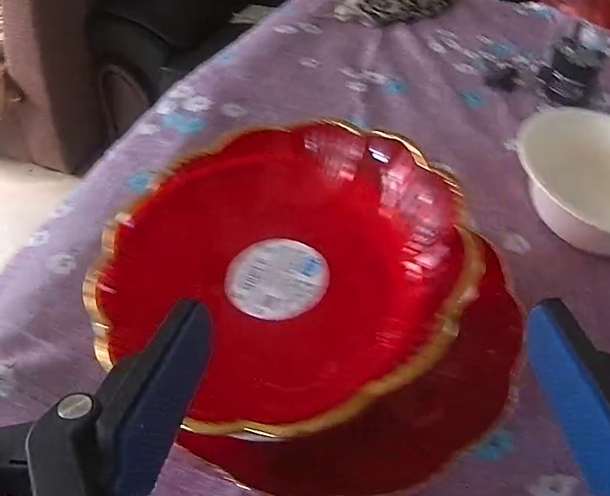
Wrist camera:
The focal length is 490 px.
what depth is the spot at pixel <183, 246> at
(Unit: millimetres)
231
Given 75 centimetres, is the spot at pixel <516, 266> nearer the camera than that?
yep
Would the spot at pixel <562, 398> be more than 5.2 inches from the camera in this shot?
nope
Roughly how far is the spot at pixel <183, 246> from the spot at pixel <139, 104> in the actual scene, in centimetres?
129.2
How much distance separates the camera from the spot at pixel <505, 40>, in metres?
0.564
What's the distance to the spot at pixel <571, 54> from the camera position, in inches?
17.3
